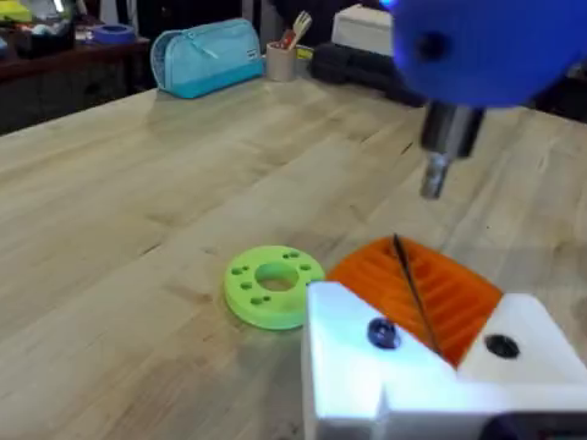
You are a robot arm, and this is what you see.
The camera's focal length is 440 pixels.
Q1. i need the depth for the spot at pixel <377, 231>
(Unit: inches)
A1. 19.2

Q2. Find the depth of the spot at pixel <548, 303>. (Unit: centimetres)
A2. 42.1

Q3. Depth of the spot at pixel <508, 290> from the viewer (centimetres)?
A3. 43.0

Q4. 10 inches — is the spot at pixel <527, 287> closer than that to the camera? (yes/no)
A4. No

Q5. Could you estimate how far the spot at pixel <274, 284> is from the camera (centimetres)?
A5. 40.0

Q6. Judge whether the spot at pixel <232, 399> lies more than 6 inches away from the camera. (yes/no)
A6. Yes

